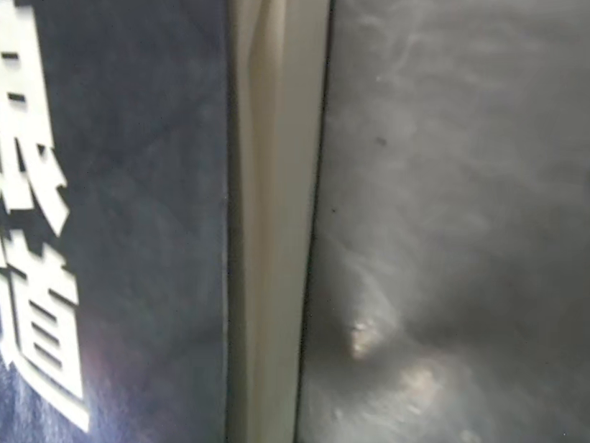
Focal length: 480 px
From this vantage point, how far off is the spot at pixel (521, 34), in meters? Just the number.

0.07

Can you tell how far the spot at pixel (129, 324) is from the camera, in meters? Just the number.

0.10

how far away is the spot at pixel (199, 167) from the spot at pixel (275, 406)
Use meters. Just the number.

0.05

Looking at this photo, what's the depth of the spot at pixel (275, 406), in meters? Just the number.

0.09

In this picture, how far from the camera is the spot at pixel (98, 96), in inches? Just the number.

4

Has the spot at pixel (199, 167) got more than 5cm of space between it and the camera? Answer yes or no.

yes

